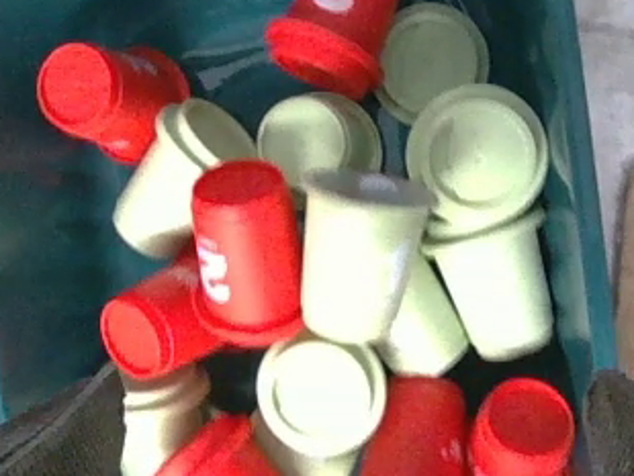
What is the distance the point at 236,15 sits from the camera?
26.0cm

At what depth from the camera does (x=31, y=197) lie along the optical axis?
24.1 cm

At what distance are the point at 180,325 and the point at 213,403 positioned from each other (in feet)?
0.170

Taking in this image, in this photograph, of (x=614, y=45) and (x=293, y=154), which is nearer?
(x=293, y=154)

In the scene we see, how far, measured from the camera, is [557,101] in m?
0.186

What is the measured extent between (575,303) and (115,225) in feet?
0.499

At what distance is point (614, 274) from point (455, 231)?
0.059 metres

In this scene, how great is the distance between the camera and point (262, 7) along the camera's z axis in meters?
0.258

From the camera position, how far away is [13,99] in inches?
9.35

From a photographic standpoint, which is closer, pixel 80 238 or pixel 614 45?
pixel 614 45

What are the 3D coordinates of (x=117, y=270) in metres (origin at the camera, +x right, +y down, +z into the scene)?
(-0.066, 0.011, 0.270)

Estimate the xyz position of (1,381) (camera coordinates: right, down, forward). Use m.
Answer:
(-0.085, 0.039, 0.218)

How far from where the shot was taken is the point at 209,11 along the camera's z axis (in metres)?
0.261

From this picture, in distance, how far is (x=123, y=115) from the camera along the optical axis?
23.4 cm

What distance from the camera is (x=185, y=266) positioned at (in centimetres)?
24.1

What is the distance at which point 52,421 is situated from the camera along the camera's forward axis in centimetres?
11.7

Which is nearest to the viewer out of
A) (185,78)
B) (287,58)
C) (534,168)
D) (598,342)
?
(598,342)

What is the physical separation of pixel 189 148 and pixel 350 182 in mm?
57

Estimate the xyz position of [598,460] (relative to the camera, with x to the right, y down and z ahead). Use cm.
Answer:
(5.0, 3.9, 13.6)

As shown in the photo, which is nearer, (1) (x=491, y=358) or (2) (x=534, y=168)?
(2) (x=534, y=168)

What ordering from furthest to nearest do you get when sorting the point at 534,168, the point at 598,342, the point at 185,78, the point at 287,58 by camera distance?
the point at 185,78
the point at 287,58
the point at 534,168
the point at 598,342

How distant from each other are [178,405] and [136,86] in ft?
0.306

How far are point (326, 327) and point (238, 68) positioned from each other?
103 millimetres
